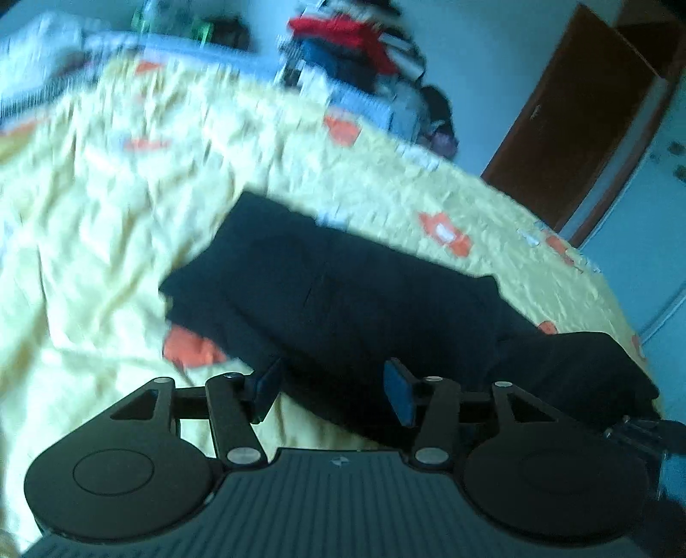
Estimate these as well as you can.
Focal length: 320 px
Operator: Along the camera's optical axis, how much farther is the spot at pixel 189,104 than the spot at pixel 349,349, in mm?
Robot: 219 mm
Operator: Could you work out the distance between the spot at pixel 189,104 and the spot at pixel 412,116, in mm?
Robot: 1644 mm
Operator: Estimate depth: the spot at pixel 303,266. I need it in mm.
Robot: 254 mm
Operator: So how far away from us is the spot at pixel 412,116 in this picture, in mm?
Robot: 1728 mm
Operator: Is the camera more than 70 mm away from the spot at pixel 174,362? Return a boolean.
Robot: true
